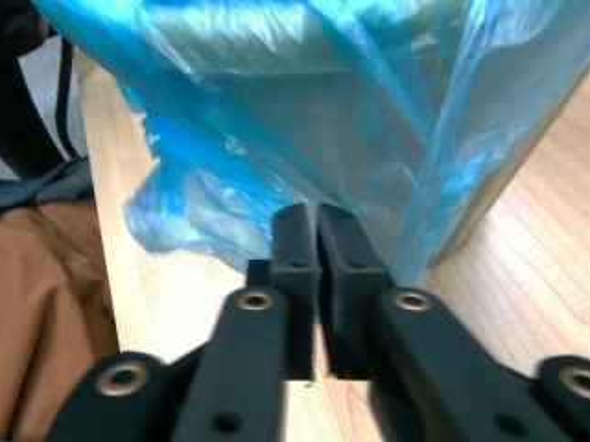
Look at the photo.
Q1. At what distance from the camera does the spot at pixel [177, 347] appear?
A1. 25.0 cm.

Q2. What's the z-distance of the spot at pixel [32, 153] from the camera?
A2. 47.8 cm.

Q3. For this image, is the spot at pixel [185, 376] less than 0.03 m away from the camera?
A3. No.

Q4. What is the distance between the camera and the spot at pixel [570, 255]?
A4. 24.1 cm.

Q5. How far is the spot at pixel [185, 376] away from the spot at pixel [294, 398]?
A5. 17.7 cm.

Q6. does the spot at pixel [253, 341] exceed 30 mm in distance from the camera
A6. Yes.

